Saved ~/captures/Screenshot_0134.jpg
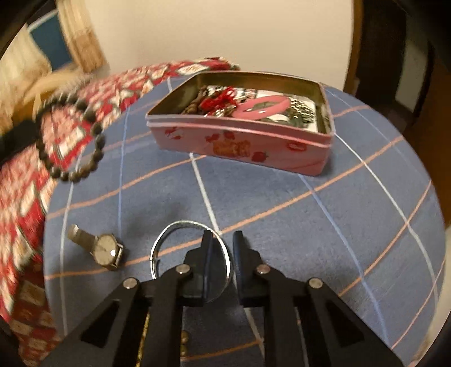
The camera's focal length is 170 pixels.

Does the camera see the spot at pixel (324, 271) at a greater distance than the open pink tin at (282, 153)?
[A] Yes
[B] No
B
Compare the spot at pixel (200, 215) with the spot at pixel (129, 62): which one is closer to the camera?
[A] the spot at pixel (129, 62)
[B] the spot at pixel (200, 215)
B
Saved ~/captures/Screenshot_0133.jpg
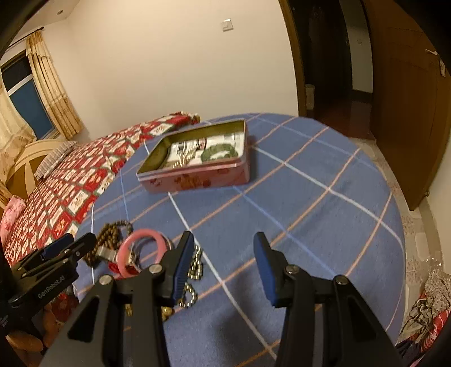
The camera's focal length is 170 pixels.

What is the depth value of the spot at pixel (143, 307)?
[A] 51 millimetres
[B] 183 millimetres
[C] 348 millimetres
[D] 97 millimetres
A
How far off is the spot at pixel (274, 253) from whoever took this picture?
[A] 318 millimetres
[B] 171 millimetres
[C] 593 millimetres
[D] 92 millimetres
D
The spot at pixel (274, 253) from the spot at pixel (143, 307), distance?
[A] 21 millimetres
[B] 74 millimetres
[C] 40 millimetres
B
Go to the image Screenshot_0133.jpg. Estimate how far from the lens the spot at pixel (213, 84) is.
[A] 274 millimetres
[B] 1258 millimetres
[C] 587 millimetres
B
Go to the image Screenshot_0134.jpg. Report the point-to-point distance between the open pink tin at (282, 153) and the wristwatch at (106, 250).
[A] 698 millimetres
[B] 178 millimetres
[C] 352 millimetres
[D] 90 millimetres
B
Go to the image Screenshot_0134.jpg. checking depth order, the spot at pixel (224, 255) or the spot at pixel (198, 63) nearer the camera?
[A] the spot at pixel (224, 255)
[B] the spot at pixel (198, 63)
A
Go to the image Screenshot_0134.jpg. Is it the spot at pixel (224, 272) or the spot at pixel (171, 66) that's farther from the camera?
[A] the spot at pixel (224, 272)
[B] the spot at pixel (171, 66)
B
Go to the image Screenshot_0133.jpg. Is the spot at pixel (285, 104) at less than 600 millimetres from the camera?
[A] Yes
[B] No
B
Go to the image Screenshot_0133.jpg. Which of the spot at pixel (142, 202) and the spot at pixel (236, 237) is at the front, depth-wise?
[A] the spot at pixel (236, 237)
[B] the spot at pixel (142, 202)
A
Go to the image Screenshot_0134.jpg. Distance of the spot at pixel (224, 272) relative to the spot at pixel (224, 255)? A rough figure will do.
13 millimetres
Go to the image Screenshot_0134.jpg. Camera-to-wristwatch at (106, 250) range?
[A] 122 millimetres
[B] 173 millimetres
A
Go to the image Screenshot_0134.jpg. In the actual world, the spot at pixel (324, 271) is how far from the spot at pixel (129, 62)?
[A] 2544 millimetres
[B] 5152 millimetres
A
